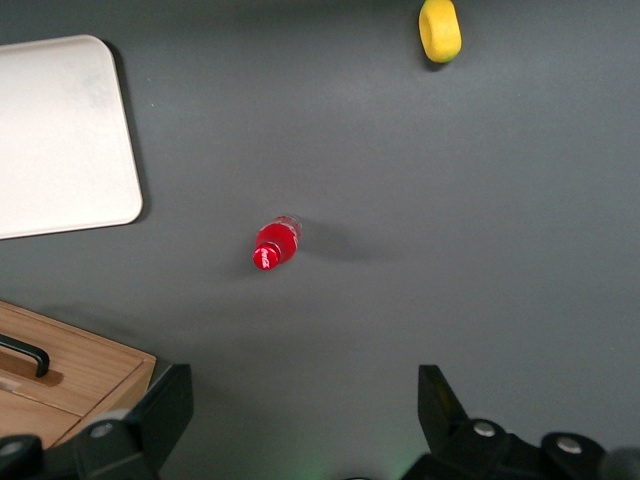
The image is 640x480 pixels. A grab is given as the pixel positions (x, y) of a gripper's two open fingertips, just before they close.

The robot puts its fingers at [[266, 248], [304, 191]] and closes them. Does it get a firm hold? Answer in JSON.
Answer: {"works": false, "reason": "finger_hits_object"}

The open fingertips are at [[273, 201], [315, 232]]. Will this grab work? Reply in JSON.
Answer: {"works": false, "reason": "misses"}

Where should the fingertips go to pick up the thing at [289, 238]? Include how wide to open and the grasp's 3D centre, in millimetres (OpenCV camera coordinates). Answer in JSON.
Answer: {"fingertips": [[252, 232], [294, 261]], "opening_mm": 55, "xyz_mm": [-54, 7, 413]}

